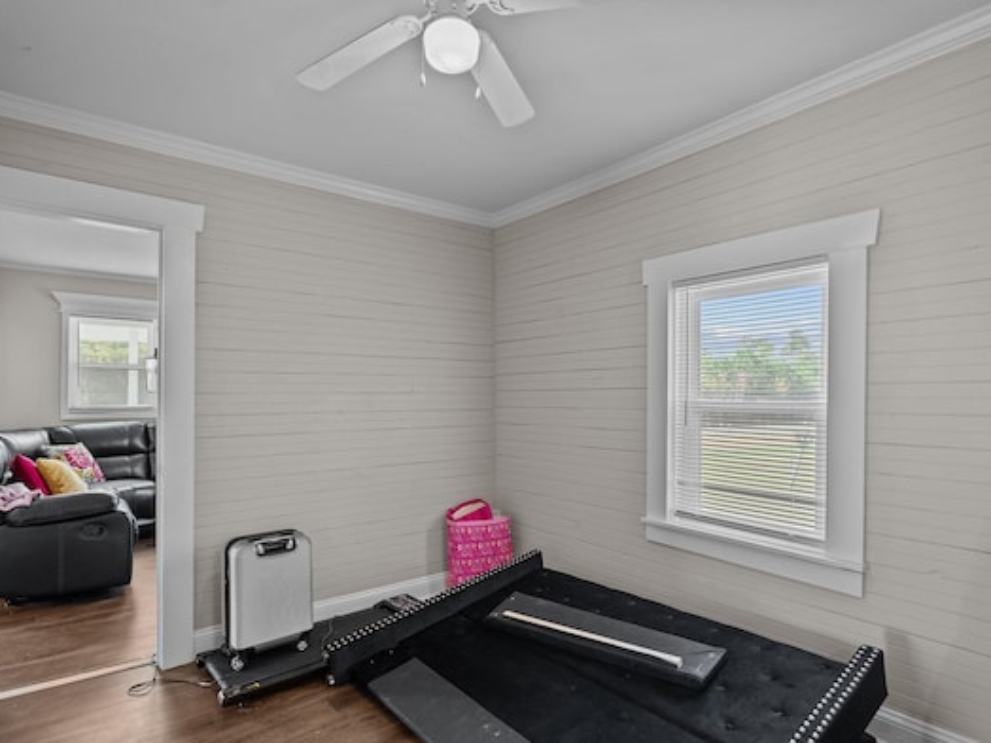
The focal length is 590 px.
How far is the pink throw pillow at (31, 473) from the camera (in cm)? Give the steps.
Edges: (21, 454), (42, 494)
Actual span ~ 33.8 cm
Span in pixels = sqrt((42 - 21)**2 + (494 - 454)**2) = 45 px
Distance = focal length * actual span / span in pixels = 590 * 33.8 / 45 = 443.2 cm
